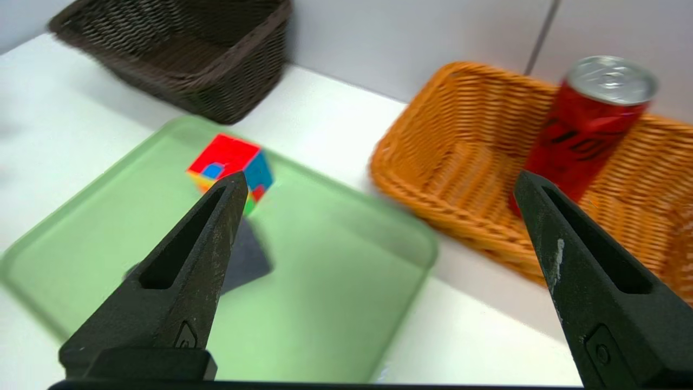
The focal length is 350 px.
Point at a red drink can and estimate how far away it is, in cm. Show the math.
Position in the image: (587, 128)
Edges: (554, 99), (620, 142)
Apparent size = √((620 - 554)² + (142 - 99)²) = 79 px
True size ≈ 5.4 cm
Depth = focal length × true size / apparent size = 350 × 5.4 / 79 = 23.9 cm
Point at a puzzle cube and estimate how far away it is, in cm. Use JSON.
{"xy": [230, 163], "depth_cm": 34.8}
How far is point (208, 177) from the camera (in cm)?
34.0
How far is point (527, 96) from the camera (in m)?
0.35
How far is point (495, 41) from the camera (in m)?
0.35
